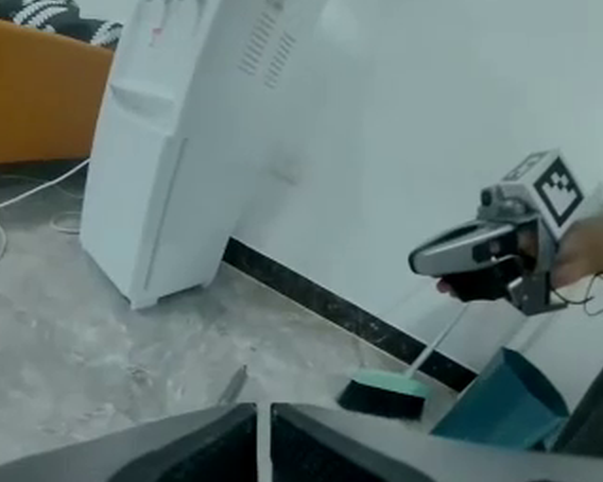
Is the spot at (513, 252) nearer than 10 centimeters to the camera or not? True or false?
false
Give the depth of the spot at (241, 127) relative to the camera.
56.8 centimeters
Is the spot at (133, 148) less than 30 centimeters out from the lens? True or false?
false
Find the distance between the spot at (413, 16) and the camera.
65.2 centimeters
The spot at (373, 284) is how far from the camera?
86.5 centimeters
